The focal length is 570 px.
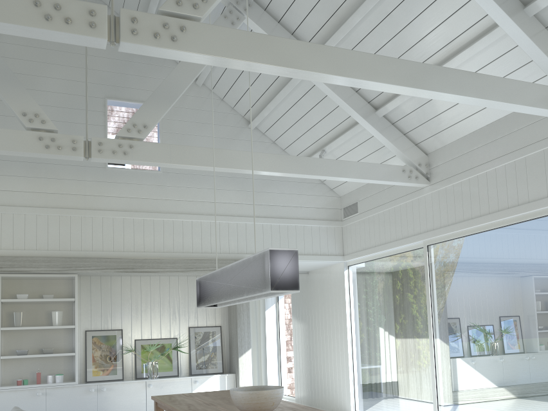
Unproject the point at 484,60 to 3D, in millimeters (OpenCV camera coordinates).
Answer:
(2015, -1377, 5584)

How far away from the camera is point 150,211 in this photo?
803 centimetres

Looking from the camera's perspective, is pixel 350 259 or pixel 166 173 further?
pixel 350 259

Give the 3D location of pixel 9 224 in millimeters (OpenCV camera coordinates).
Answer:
(-3364, 254, 7331)

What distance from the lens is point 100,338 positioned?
771 centimetres

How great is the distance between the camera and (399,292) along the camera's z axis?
301 inches

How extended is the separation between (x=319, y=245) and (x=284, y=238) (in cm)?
60

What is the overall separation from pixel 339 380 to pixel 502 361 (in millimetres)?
3644

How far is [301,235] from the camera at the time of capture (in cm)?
883

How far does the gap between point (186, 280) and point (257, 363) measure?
2.16 m

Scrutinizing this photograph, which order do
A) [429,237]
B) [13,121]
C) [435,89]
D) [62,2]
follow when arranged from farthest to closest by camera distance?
[13,121]
[429,237]
[435,89]
[62,2]

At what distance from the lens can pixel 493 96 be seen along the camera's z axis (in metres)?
4.56

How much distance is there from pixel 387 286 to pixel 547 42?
3970 millimetres

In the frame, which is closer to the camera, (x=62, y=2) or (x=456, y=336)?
(x=62, y=2)

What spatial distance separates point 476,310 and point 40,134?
4.84m

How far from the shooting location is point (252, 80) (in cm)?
798

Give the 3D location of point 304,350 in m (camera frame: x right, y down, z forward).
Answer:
(0.56, 2.65, 10.18)

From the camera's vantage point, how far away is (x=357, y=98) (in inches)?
273

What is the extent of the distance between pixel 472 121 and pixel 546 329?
7.80ft

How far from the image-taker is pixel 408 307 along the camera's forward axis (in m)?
7.41

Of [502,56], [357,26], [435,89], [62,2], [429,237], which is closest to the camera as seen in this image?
[62,2]

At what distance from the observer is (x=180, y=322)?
8174 millimetres

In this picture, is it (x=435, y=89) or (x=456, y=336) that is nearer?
(x=435, y=89)
